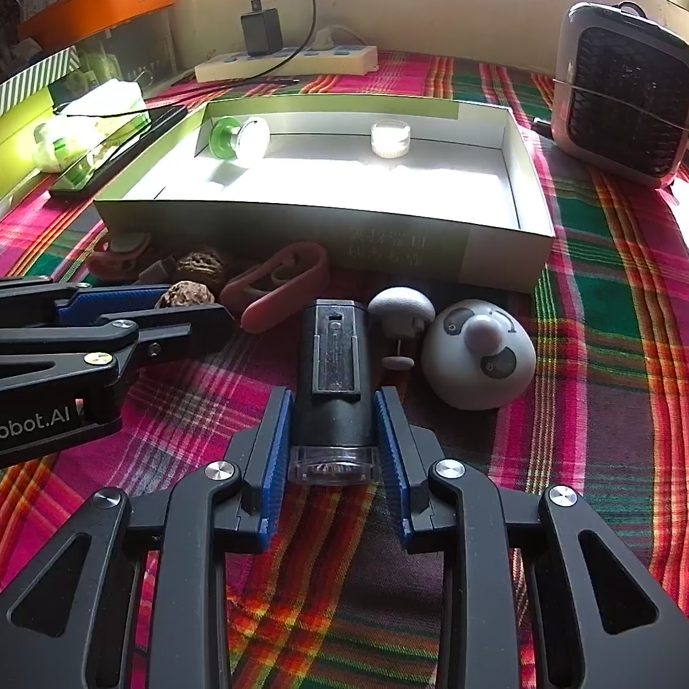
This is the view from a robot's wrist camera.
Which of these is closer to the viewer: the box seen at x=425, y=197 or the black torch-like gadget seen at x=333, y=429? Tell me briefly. The black torch-like gadget, by the look of it.
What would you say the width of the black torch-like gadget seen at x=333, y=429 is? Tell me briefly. Something like 2.3 cm.
